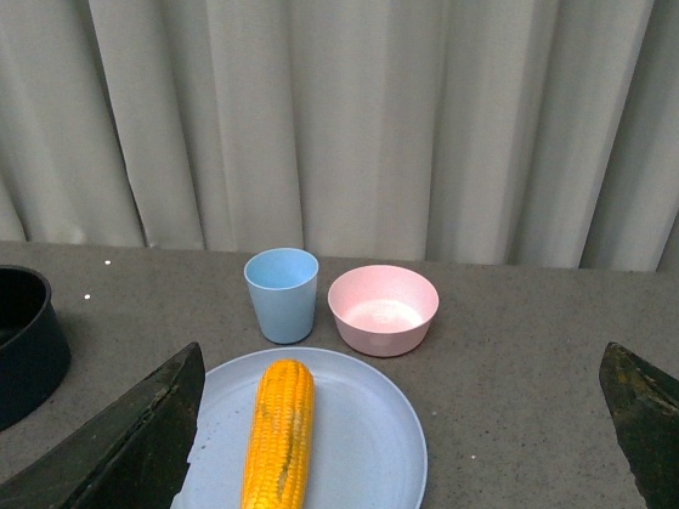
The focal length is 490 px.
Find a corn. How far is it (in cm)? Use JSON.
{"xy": [281, 437], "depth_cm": 35.9}
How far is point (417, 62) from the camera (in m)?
0.54
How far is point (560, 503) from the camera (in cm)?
36.7
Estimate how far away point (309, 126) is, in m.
0.60
